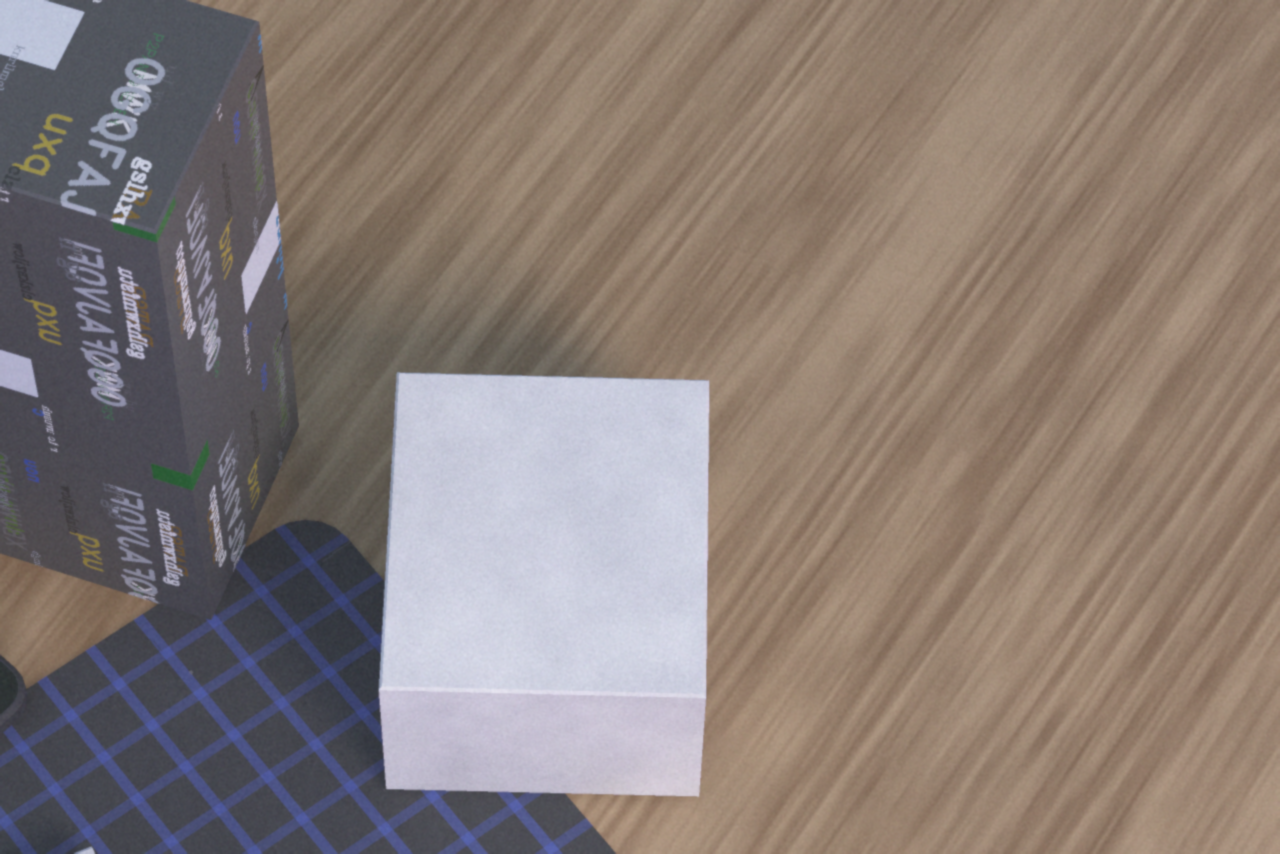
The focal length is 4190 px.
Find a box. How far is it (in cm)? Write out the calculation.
Location: (546, 585)
Endpoints: (540, 792), (550, 376)
Apparent size = √((550 − 540)² + (792 − 376)²) = 416 px
Real size ≈ 12.1 cm
Depth = focal length × real size / apparent size = 4190 × 12.1 / 416 = 121.9 cm
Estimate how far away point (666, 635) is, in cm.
117.5
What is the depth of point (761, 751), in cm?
122.9
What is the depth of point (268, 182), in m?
1.16
